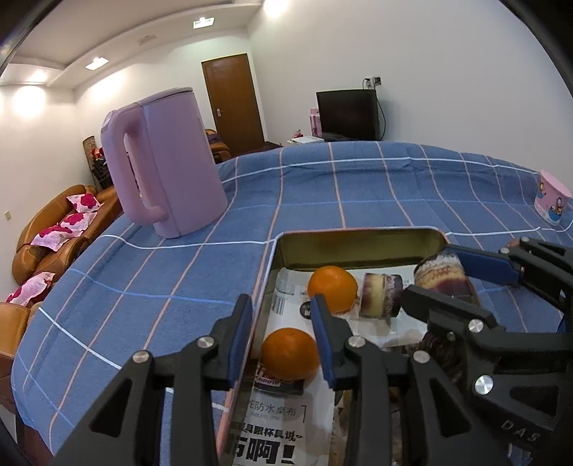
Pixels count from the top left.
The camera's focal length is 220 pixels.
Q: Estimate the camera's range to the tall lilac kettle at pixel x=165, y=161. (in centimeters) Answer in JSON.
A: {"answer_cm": 25.0}
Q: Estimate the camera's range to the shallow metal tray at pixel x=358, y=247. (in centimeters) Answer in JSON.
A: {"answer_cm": 18.5}
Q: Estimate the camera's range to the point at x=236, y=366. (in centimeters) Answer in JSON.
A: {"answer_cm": 7.4}
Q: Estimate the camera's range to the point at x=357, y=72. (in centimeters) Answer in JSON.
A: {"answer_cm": 130.0}
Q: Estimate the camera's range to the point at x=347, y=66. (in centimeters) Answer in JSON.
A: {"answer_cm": 136.0}
